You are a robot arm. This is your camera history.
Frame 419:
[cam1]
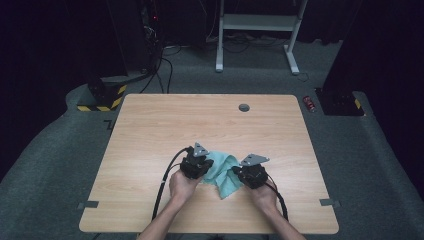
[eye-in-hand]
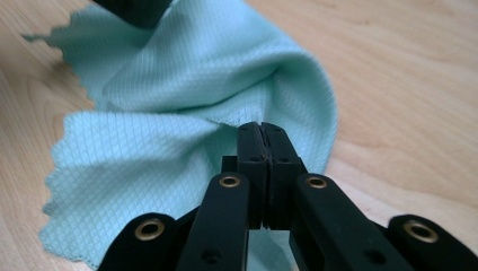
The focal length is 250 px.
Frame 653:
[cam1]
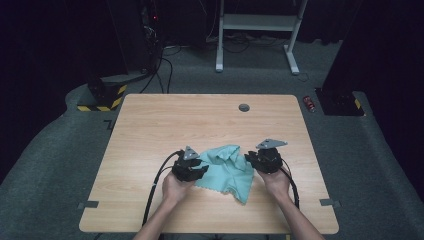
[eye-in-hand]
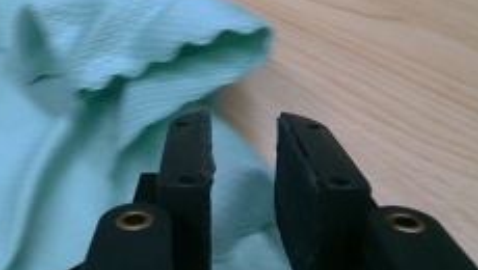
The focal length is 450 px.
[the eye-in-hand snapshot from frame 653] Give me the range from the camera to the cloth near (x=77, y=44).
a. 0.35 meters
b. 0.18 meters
b.
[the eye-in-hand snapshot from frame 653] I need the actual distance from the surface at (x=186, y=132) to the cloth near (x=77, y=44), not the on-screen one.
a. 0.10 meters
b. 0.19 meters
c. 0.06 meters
a.
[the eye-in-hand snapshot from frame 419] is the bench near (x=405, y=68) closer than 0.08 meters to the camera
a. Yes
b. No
b.
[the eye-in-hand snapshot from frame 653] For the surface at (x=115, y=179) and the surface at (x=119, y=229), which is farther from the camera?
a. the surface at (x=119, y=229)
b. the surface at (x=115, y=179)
b.
